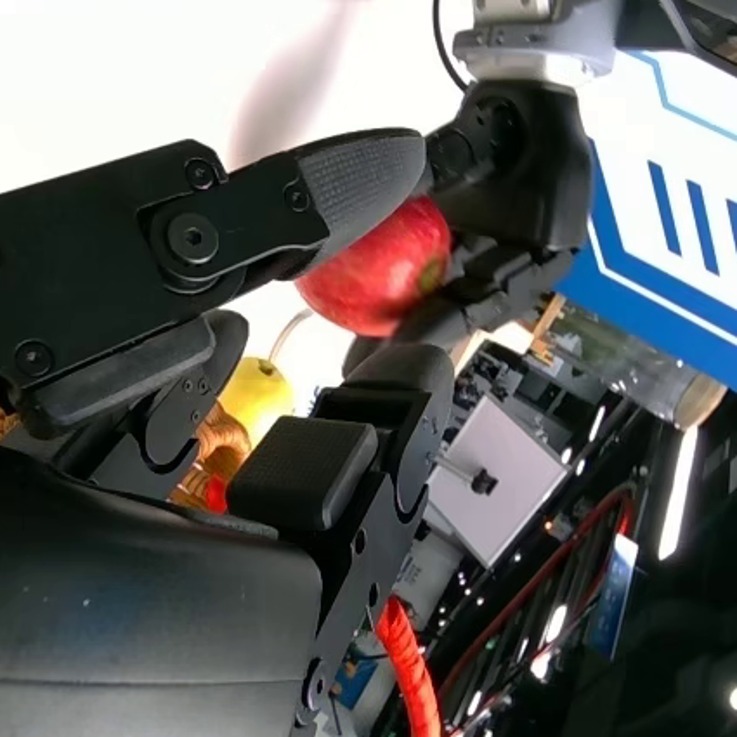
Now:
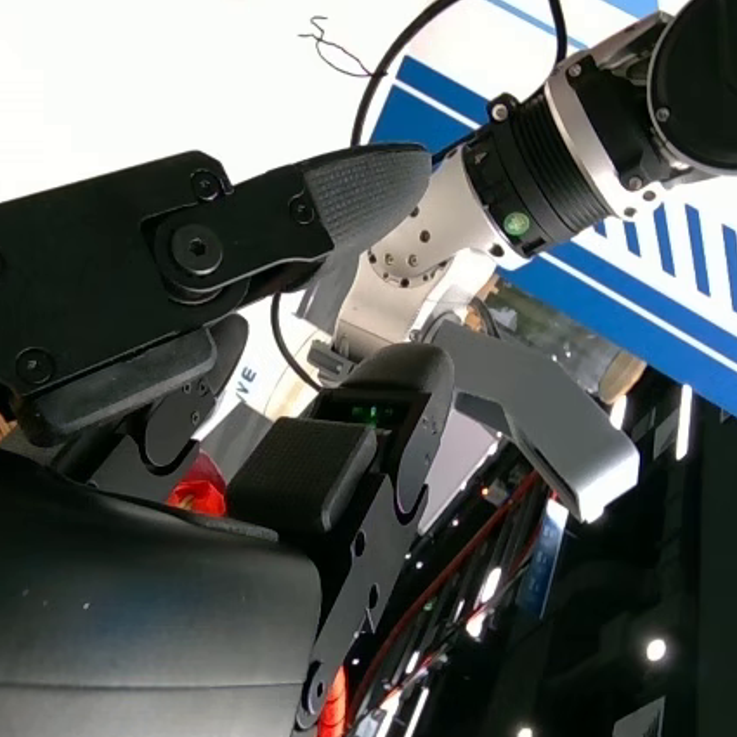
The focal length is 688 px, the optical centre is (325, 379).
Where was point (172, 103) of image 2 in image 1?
[246, 105]
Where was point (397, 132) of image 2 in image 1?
hidden
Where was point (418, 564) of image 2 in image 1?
[479, 600]
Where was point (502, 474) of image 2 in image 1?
[565, 507]
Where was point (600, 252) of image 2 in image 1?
[675, 270]
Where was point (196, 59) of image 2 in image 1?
[271, 61]
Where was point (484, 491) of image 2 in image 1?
[547, 525]
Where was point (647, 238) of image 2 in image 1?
[727, 254]
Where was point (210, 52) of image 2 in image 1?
[285, 55]
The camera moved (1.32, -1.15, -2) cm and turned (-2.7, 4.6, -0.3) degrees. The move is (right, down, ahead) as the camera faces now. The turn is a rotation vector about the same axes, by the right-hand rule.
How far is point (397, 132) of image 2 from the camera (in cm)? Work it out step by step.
In image 1: hidden, so can't triangulate
Depth by eye ≈ 127.8 cm
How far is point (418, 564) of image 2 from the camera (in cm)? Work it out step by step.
In image 1: (479, 600)
Lens distortion: small
Corrected for the turn = (479, 600) rotated by (2.7, -4.6, 0.3) degrees = (419, 562)
Disparity in y = 562 - 564 = -2 px, too small to triangulate
Depth by eye ≈ 560.1 cm
